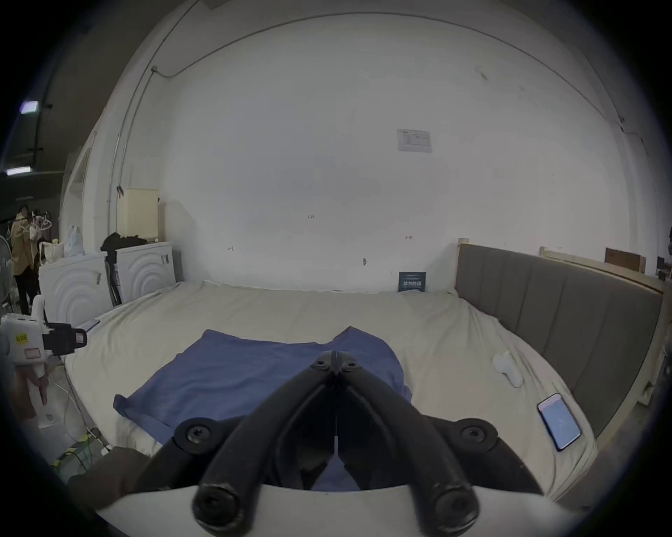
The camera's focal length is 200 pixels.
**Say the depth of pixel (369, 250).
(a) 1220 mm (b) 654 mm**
a

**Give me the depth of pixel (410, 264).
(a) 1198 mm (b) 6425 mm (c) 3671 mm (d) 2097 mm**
a

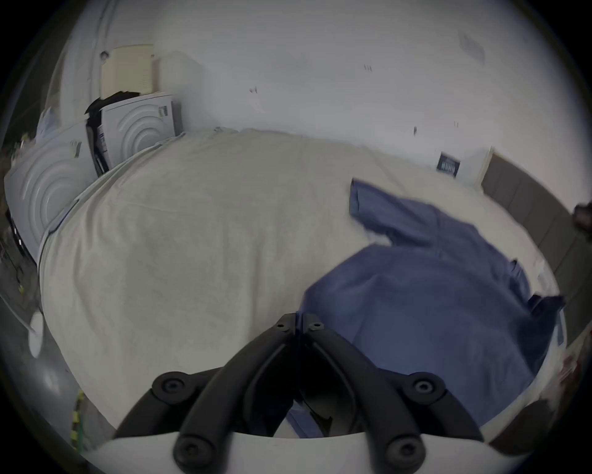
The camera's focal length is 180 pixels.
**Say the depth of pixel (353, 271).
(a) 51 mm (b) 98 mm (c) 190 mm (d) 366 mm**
c

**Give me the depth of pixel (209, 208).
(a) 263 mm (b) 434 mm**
a

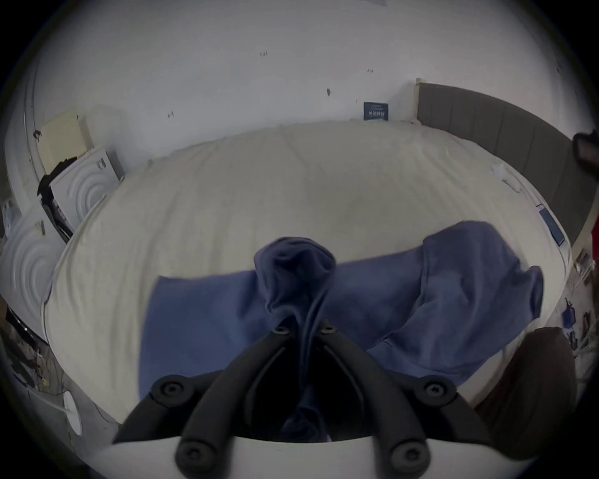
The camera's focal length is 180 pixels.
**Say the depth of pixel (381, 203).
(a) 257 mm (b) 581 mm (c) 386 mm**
a

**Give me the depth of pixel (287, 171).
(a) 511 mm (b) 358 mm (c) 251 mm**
b

